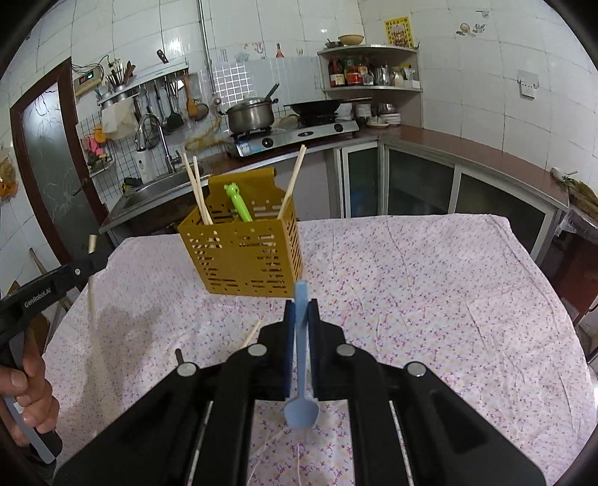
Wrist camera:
| camera-nearest of point (180, 161) and point (360, 104) | Point (180, 161). |
| point (472, 235) depth (from camera) | 372 mm. |
| point (362, 298) z distance from camera | 309 mm. |
| larger camera distance point (452, 186) or point (145, 398) | Point (452, 186). |
| sensor-to-point (144, 214) distance | 863 mm. |
